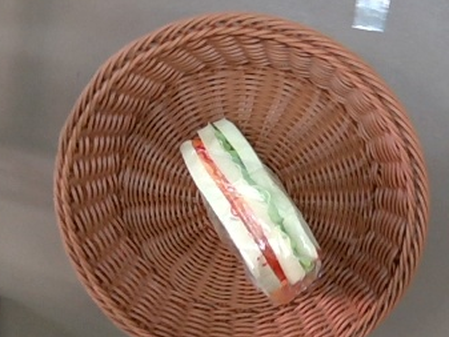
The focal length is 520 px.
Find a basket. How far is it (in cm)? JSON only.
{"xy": [119, 239], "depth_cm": 45.2}
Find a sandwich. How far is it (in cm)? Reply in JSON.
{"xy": [251, 209], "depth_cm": 36.3}
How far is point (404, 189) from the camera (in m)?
0.40
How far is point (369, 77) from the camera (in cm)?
37.4
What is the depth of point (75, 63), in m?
0.44
